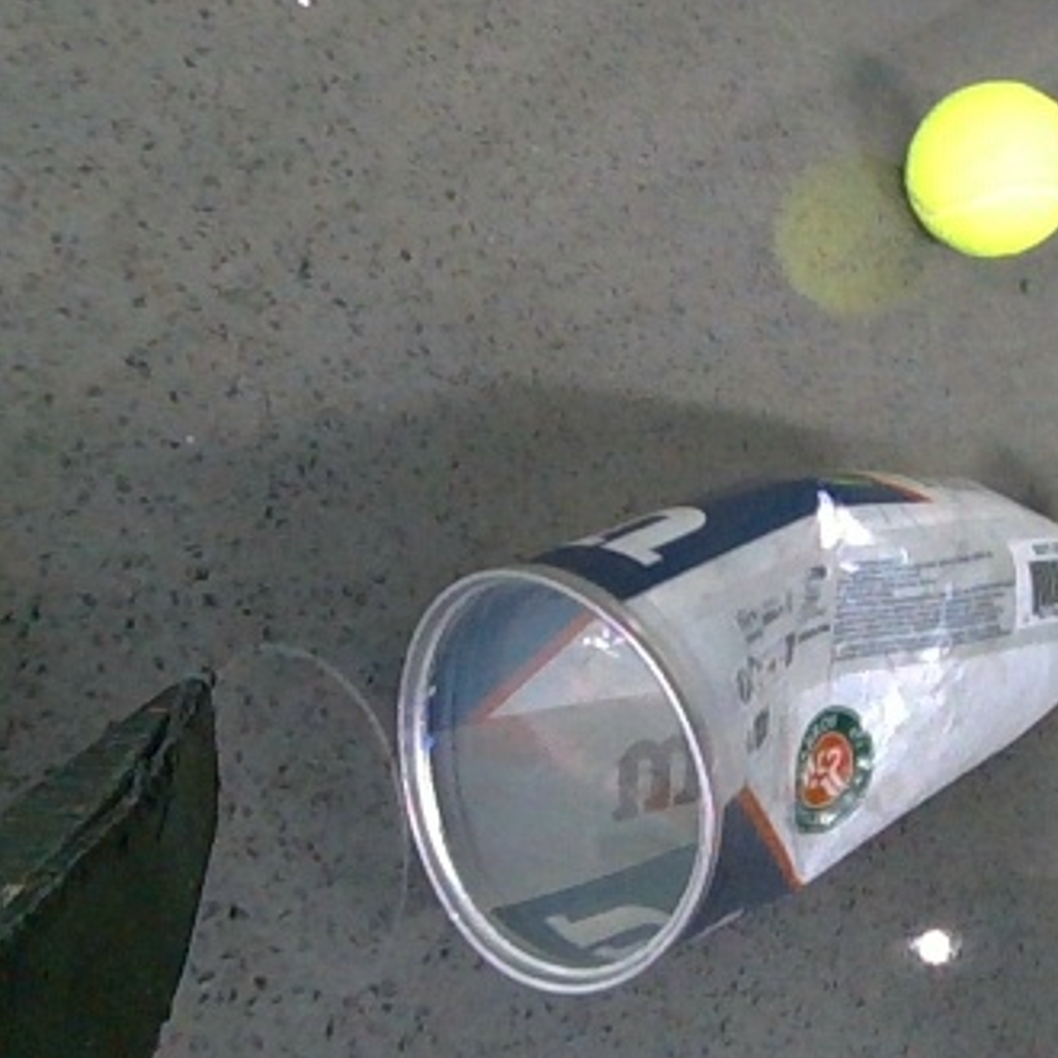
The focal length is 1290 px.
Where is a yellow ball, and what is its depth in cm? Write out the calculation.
Position in the image: (992, 165)
Edge pixels: (935, 109), (1055, 229)
Apparent size = sqrt((1055 - 935)**2 + (229 - 109)**2) = 170 px
Actual size ~ 6.6 cm
Distance from the camera = focal length * actual size / apparent size = 1290 * 6.6 / 170 = 50.1 cm
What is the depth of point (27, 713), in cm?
20.1
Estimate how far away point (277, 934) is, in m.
0.222
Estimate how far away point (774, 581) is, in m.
0.244
